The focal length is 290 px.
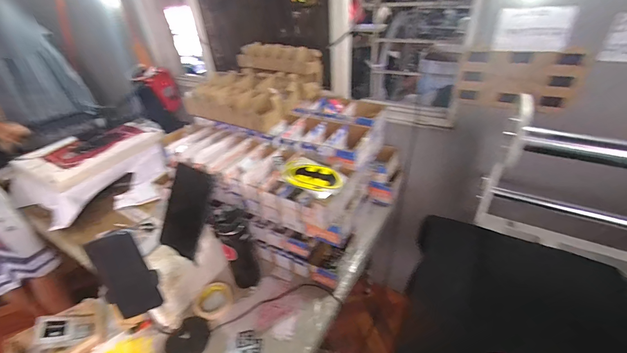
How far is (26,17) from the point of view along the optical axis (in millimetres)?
1551

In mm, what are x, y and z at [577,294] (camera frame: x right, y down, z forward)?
(602, 270, 654)

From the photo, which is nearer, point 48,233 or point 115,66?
point 48,233

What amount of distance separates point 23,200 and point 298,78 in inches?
52.19

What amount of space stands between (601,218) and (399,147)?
576 millimetres

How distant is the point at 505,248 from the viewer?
751 mm

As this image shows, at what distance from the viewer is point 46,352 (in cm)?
67.1

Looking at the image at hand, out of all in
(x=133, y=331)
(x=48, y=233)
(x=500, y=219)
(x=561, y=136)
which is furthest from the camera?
(x=48, y=233)

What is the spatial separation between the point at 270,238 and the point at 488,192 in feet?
2.123

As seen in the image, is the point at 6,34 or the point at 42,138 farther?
the point at 42,138

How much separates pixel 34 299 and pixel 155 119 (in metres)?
1.025

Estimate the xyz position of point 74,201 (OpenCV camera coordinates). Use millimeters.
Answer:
(-967, 102, 1159)

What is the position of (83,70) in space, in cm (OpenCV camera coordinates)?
(-167.4, -77.4, 208.5)

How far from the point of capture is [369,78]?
45.99 inches

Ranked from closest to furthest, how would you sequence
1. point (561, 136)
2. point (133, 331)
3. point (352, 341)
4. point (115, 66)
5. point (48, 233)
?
1. point (561, 136)
2. point (133, 331)
3. point (48, 233)
4. point (352, 341)
5. point (115, 66)

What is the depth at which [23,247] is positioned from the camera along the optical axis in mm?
1185

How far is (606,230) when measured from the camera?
0.752 m

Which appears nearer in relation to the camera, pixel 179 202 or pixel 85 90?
pixel 179 202

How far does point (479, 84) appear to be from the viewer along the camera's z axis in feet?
2.794

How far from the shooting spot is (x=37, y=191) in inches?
49.27

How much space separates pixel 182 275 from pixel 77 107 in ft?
5.271

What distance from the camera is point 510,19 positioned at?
29.13 inches

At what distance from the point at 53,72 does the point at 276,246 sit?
1.808 metres
